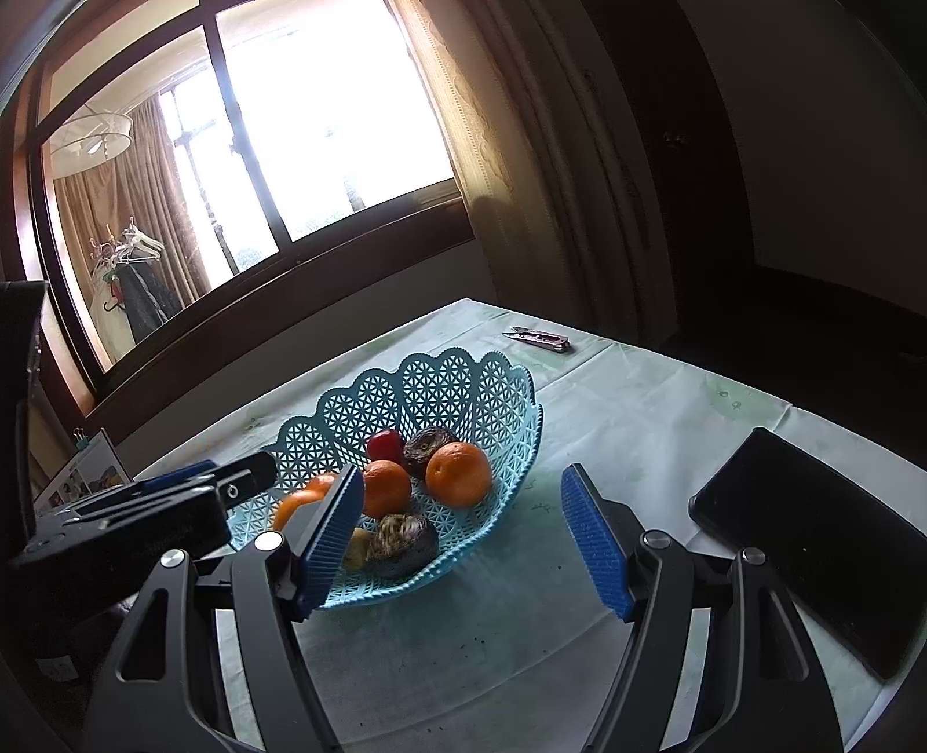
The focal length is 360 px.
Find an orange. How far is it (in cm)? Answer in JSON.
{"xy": [458, 474], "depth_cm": 18.8}
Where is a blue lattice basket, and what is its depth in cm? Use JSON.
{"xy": [484, 401], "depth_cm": 24.9}
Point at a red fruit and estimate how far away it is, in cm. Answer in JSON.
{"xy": [387, 443], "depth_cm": 25.6}
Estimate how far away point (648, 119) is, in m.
0.929
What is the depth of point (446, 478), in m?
0.189
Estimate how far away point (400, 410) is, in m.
0.290
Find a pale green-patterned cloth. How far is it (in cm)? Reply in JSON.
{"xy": [503, 654], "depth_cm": 12.1}
